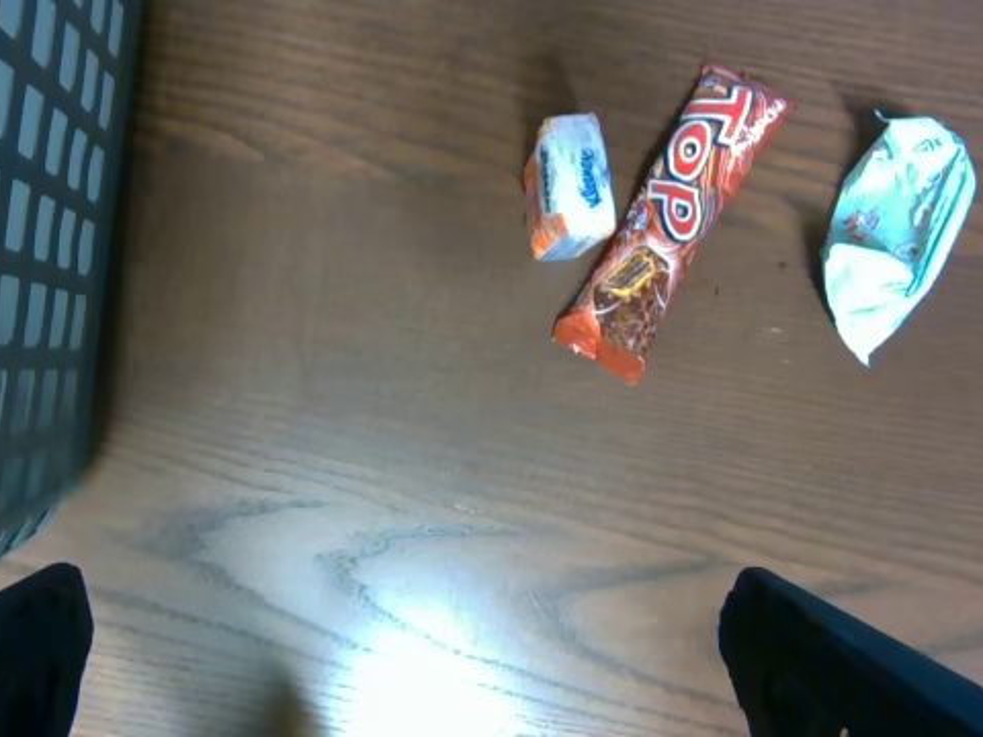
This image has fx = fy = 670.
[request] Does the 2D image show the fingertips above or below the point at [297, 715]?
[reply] above
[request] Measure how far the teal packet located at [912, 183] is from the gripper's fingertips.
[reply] 13.9 inches
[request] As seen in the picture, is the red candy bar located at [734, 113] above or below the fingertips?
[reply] above
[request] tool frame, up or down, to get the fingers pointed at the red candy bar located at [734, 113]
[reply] up
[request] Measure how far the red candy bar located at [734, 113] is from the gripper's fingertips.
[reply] 13.4 inches
